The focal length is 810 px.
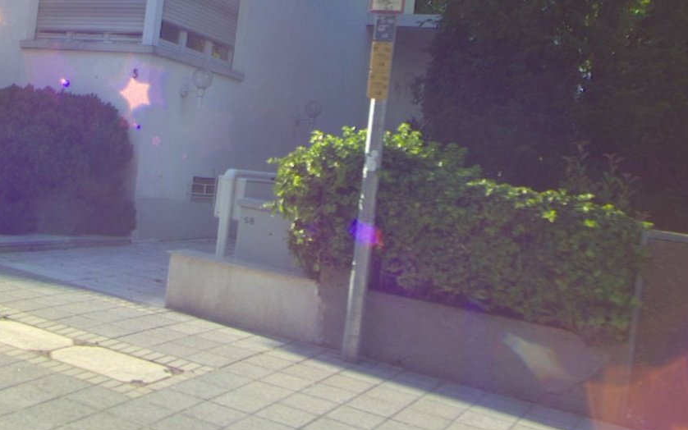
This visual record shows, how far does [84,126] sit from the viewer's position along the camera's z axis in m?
10.2

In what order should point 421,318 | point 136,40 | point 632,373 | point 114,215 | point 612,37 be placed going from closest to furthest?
point 632,373
point 421,318
point 612,37
point 114,215
point 136,40

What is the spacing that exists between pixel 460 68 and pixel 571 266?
5.20 meters

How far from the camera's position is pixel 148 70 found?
1075 centimetres

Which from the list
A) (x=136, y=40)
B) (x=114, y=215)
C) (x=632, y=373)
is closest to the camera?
(x=632, y=373)

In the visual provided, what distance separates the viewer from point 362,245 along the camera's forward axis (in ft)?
19.8

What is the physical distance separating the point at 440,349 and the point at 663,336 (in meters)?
1.43

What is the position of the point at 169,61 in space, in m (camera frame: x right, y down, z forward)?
(-2.46, -2.09, 11.13)

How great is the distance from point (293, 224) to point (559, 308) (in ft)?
6.65

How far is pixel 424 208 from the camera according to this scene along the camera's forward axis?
601 centimetres

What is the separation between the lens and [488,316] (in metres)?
6.01

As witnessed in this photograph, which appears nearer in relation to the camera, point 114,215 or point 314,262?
point 314,262

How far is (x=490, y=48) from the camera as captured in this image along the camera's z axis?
10.1 m

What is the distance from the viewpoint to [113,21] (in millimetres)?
11130

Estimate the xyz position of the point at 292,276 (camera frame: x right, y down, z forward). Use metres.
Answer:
(-0.44, 0.48, 6.74)

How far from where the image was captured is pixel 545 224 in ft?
18.8

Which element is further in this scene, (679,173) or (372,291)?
(679,173)

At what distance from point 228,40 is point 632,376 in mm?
8796

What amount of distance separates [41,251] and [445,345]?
5.24 metres

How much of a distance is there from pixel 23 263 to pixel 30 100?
114 inches

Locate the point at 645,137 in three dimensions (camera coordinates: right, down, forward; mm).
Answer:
(3332, -861, 9790)

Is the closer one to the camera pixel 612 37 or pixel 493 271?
pixel 493 271

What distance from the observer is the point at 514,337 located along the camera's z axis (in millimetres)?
5892
